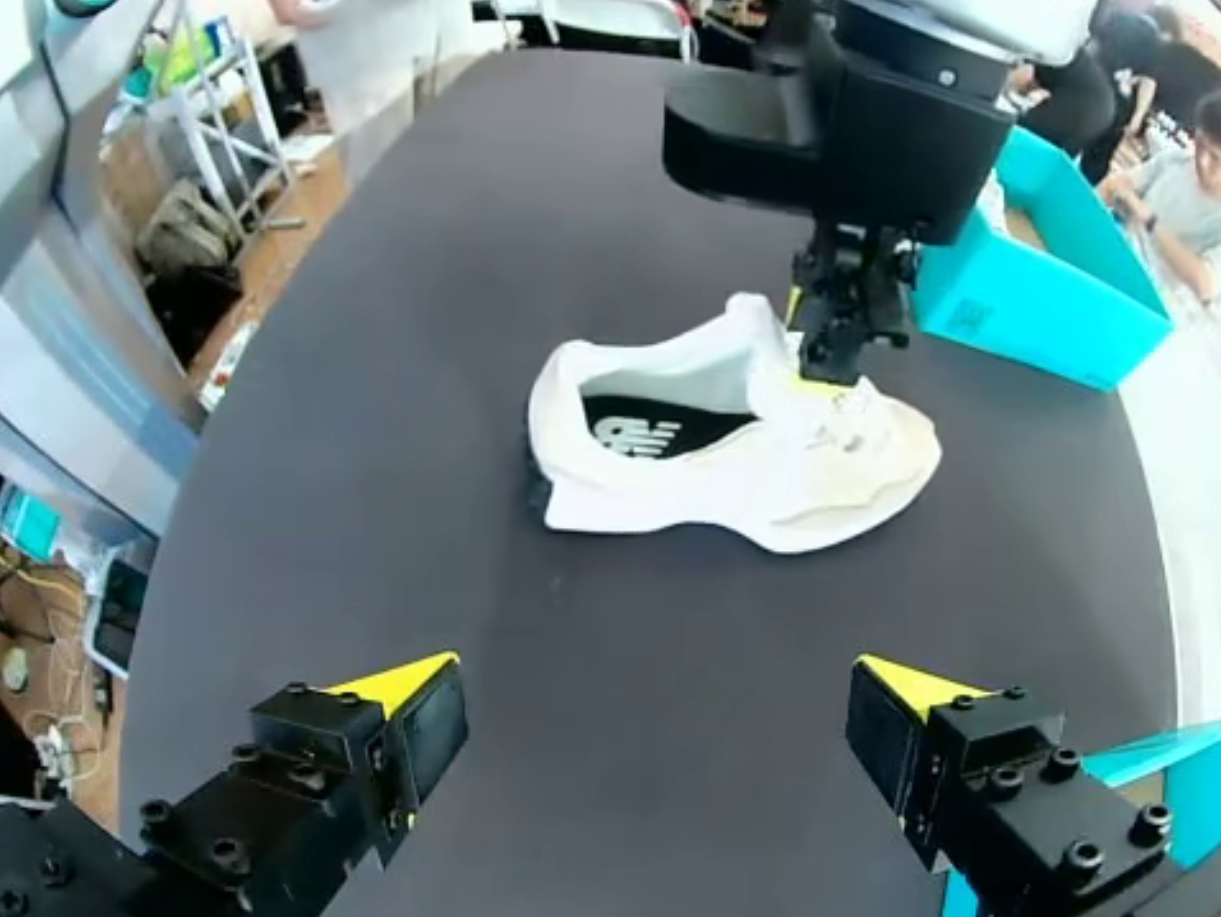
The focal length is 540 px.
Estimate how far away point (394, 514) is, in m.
0.34
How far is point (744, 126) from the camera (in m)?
0.15
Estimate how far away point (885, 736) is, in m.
0.09
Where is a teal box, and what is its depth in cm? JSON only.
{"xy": [1074, 307], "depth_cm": 39.6}
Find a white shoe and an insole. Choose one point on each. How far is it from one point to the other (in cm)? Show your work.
White shoe: at (701, 427), depth ≈ 35.2 cm
Insole: at (632, 427), depth ≈ 34.4 cm
Difference across the image ≈ 4.5 cm
Depth difference = 35.2 − 34.4 = 0.8 cm
Distance = √(difference across the image² + depth difference²) = √(4.5² + 0.8²) = 4.6 cm
